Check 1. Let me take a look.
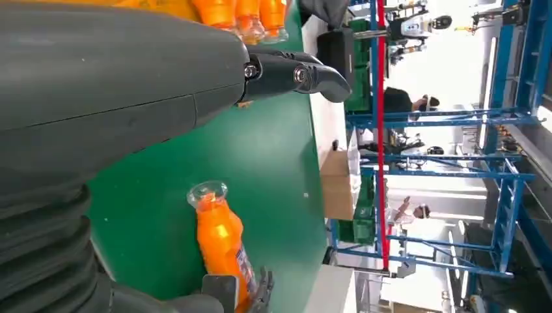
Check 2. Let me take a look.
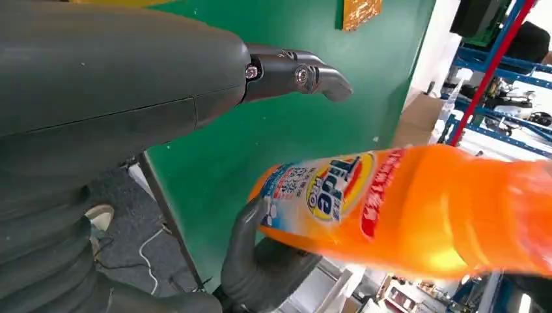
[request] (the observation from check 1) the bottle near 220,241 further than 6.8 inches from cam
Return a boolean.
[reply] True
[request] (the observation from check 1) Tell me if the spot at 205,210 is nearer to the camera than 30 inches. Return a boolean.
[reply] True
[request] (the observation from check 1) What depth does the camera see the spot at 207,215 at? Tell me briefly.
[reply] Estimated at 16.1 inches.
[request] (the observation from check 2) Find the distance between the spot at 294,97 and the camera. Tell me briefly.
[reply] The camera is 16.5 inches from the spot at 294,97.
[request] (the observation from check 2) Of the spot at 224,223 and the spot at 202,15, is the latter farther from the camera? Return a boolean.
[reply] False
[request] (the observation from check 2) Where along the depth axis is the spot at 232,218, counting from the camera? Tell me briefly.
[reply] 16.4 inches.
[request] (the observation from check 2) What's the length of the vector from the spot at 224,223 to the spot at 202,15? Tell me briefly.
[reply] About 10.8 inches apart.
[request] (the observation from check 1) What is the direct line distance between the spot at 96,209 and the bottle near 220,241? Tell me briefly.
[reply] approx 6.7 inches
